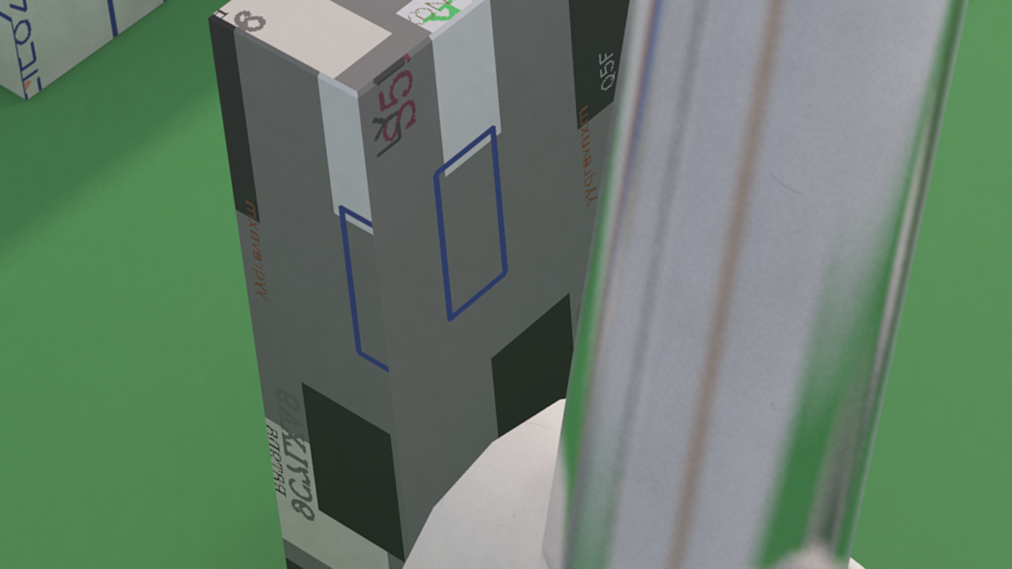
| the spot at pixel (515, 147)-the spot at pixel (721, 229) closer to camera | the spot at pixel (721, 229) |
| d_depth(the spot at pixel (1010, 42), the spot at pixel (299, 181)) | 235 mm |
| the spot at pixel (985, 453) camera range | 980 mm |
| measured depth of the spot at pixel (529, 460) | 782 mm |
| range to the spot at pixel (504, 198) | 870 mm |
